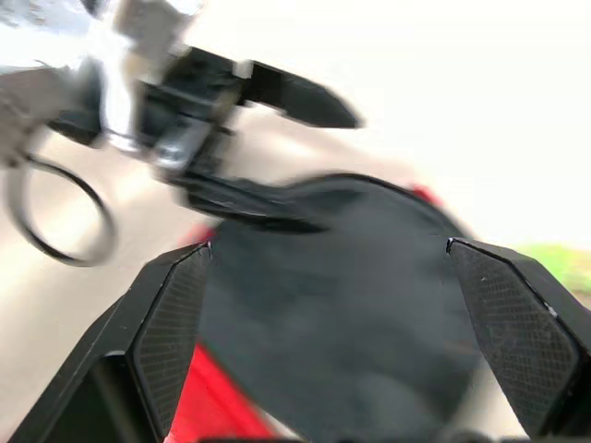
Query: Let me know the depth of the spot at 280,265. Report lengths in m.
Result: Somewhere near 0.217 m.
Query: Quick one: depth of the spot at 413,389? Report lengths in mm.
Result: Approximately 173 mm.
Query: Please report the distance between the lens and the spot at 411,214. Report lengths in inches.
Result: Its depth is about 9.3 in.
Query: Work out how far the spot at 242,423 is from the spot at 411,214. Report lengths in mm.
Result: ~156 mm
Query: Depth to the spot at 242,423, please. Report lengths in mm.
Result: Roughly 174 mm from the viewpoint.
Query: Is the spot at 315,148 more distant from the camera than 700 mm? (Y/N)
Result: N
